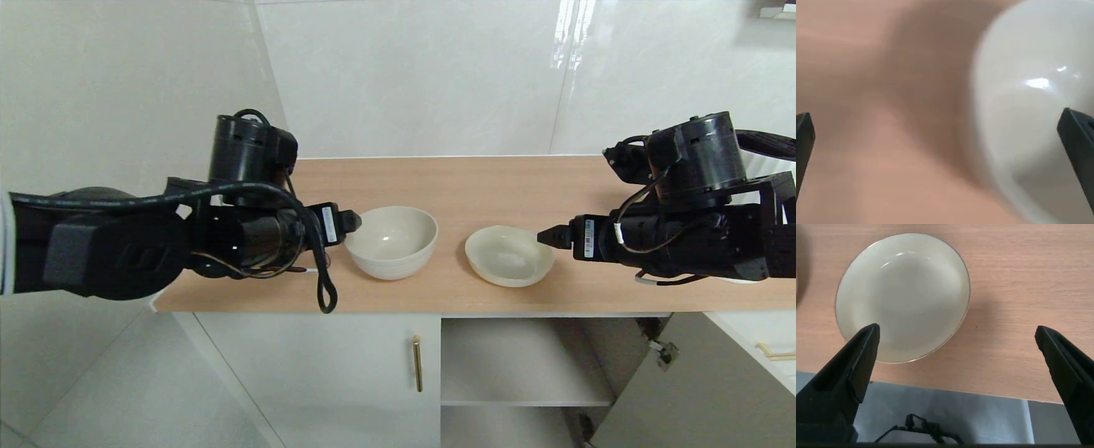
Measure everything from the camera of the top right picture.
Input: How much distance separates the camera from the deep white bowl at (1048,124) (mm)? Leave out the unit.
Output: 234
Input: At what distance from the camera does the point at (835,79) appear (mm)? Leave out the unit.
Output: 205
Input: Estimate the camera's range to the point at (890,2). Use mm. Leave out the unit.
Output: 242
Input: What distance separates the deep white bowl at (1048,124) from the point at (822,12) (mm)? Leave out the unit.
Output: 169
